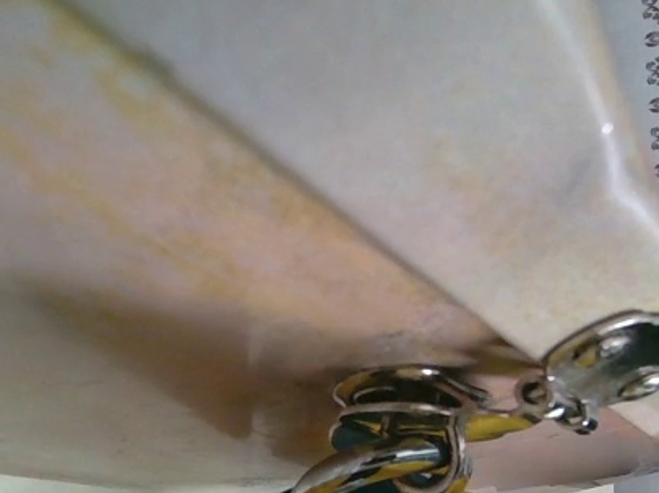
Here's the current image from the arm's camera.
Which is further into the scene, the spot at pixel (98,80) or the silver shackle at (379,469)? Answer in a sentence. The silver shackle at (379,469) is deeper.
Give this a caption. Shiny metal fittings by a pale, seamed surface
What is the Euclidean distance between the point at (322,104) and the silver shackle at (379,469)? Answer in a sentence. It comes to 0.042 m.
Which is nearest the camera out of the spot at pixel (138,252) and the spot at pixel (223,430)? Tell me briefly. The spot at pixel (138,252).
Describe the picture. A close-up shows shiny silver hardware with yellowish and dark reflections along the lower right, against pale panels with a diagonal seam and pinkish-yellow discolouration.
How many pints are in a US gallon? There are eight pints in a US gallon.
closer one? the spot at pixel (202,488) / the point at (322,104)
Tell me briefly. Should be the point at (322,104).
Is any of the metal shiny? Yes, the metal hardware at the lower right is shiny.
